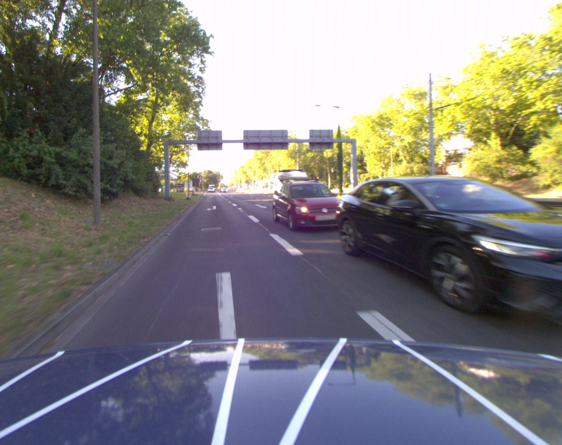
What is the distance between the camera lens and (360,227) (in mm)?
5971

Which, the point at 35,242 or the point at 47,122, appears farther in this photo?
the point at 47,122

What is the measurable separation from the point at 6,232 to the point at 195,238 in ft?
16.1

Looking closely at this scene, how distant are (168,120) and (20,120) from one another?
96.8 ft

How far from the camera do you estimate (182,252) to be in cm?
764

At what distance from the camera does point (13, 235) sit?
6691 millimetres

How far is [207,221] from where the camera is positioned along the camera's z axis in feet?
46.7

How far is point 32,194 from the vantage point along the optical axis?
984cm

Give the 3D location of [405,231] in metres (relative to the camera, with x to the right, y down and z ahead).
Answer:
(1.65, 0.09, 4.39)

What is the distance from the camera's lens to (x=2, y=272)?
492 centimetres

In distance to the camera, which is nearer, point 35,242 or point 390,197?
point 390,197

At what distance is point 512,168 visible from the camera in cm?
4460

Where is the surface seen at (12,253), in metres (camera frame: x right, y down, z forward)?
(-5.63, 0.67, 5.73)

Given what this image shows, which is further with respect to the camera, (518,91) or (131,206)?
(518,91)

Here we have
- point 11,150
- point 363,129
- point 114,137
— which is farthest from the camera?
point 363,129

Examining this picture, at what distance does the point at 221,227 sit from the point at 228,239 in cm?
282

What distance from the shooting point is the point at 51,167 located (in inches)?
402

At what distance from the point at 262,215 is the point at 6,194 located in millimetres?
12351

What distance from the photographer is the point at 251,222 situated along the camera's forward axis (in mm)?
13193

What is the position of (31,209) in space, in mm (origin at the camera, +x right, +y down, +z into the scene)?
(-7890, -379, 8573)

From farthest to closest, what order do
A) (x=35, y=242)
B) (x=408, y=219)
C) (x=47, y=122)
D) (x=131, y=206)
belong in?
(x=131, y=206), (x=47, y=122), (x=35, y=242), (x=408, y=219)

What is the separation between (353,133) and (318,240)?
69.9m

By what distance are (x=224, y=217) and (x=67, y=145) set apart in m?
7.92
